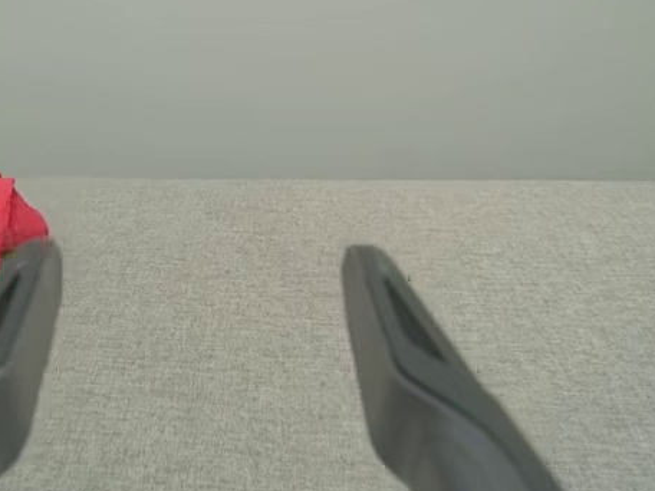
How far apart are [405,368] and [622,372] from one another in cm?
23.7

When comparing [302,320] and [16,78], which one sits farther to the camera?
[16,78]

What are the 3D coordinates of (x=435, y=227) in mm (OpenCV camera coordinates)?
(54, -10, 388)

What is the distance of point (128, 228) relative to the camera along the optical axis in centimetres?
36.8

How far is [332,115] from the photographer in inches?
24.26

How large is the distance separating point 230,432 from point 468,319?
11.9 cm

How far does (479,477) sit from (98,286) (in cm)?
27.1

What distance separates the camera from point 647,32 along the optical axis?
568 mm

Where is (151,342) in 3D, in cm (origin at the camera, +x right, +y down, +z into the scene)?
(-7.3, 4.1, 28.6)

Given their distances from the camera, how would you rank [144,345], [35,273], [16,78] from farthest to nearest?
[16,78] → [144,345] → [35,273]

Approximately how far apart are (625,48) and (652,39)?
0.061 feet

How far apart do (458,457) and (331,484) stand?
0.562 feet

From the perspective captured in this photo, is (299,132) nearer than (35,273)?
No

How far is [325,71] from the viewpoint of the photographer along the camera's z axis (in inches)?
23.37

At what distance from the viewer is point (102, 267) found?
1.083 ft

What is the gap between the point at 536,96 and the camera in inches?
23.65

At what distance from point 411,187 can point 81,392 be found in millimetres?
245

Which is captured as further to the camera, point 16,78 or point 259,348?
point 16,78

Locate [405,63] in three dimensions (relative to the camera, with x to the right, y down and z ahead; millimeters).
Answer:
(61, -147, 589)

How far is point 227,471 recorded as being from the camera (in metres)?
0.237

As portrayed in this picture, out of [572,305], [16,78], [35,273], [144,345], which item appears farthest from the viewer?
[16,78]

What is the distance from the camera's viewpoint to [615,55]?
0.579 m

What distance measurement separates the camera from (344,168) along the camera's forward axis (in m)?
0.645
